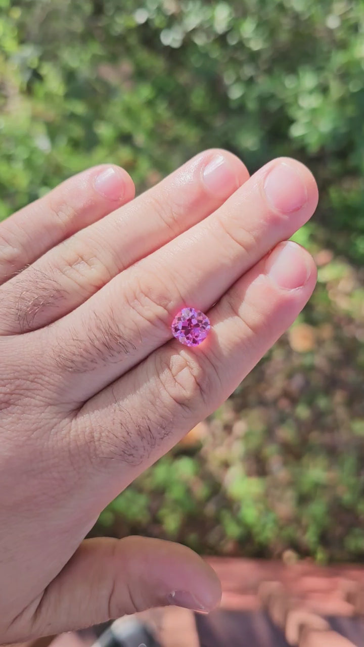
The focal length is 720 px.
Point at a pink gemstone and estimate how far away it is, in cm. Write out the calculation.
Pixel: (190, 327)
Opposite edges: (178, 312), (202, 340)
Size in pixels = sqrt((202 - 178)^2 + (340 - 312)^2) = 37 px
Physical size ≈ 1.0 cm
Depth = focal length * physical size / size in pixels = 720 * 1.0 / 37 = 19.5 cm
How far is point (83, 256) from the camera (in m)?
0.21
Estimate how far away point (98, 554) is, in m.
0.21
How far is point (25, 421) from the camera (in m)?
0.20
